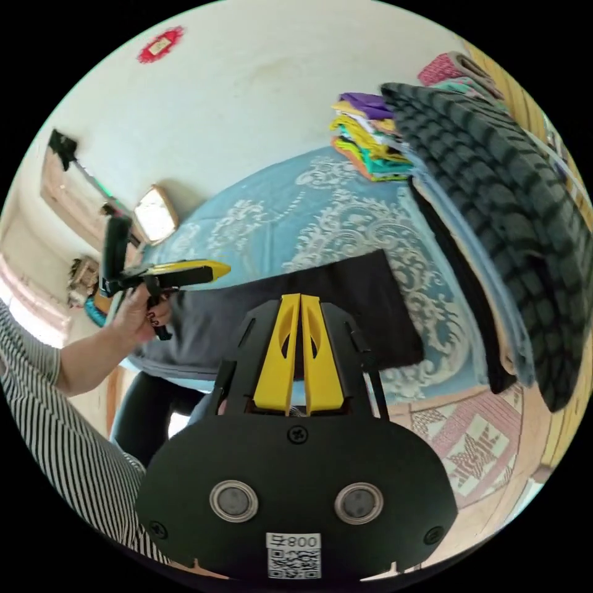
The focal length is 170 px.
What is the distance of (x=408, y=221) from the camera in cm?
30.6

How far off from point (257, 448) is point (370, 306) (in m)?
0.261

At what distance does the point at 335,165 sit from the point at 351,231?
1.237 ft

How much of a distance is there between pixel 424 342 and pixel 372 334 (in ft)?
0.271

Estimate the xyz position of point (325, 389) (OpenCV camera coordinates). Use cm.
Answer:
(1.1, 3.5, 6.4)

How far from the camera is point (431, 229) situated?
0.246 meters

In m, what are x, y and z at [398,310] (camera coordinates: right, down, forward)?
(0.158, 0.015, 0.247)

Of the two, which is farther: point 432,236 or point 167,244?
point 167,244

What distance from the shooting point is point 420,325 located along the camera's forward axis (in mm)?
225

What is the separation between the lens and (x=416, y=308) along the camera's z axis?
23.8 cm

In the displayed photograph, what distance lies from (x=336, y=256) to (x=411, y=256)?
14.7cm

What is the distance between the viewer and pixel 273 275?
36.8 centimetres

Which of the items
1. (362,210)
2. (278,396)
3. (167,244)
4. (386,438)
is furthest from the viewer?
(167,244)

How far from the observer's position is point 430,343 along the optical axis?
0.210 m

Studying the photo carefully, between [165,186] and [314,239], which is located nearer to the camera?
[314,239]

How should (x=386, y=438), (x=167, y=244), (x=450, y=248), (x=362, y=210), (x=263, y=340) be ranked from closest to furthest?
(x=386, y=438), (x=263, y=340), (x=450, y=248), (x=362, y=210), (x=167, y=244)

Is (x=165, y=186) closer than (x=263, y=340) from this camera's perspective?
No

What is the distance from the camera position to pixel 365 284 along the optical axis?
285 millimetres

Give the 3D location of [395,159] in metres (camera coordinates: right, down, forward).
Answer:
(0.231, -0.338, 0.294)

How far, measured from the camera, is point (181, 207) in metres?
0.794

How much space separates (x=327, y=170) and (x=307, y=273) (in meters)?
0.458

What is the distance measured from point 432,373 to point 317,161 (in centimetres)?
77.9

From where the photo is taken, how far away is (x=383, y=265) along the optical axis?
0.947 ft
